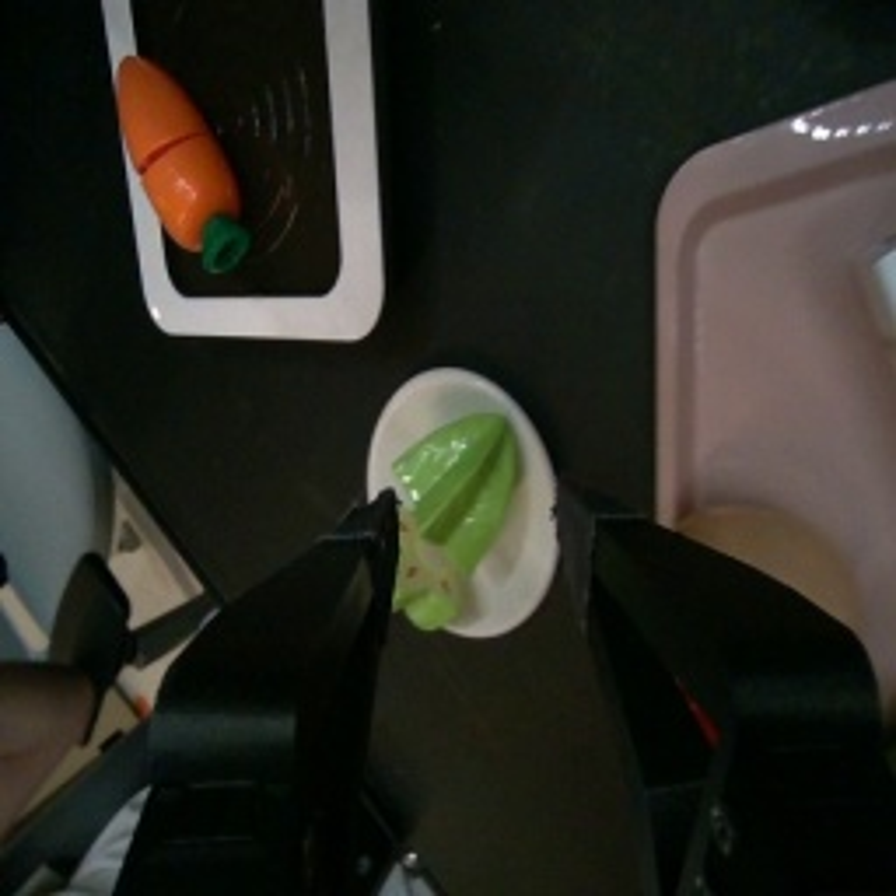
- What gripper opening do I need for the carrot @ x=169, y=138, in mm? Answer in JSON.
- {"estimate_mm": 31}
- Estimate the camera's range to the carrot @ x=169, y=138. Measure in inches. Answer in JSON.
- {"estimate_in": 8.7}
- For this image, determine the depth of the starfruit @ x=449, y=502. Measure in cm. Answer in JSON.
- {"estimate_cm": 22.0}
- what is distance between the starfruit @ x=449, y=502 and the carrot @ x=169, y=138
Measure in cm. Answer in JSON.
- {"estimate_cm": 15.8}
